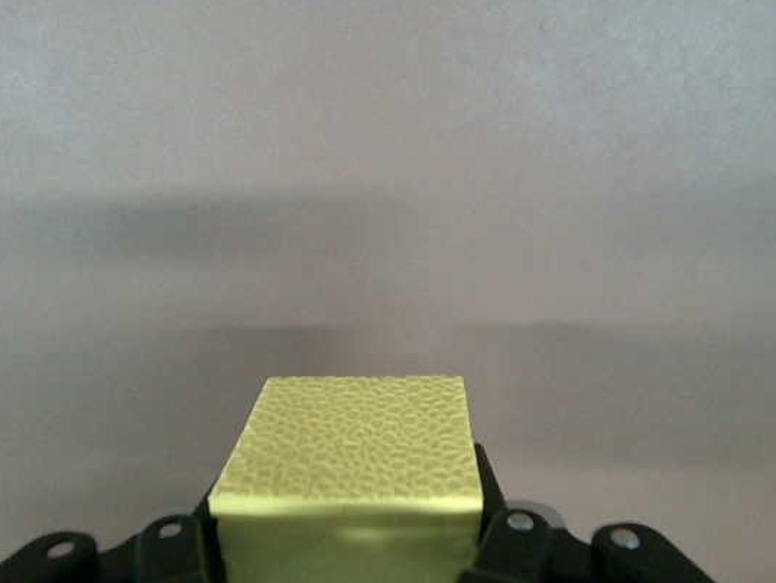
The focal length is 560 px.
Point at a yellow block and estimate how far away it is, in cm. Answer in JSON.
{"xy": [344, 499], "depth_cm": 11.4}
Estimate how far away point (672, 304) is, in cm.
26.4
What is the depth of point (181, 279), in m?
0.27
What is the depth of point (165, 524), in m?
0.11
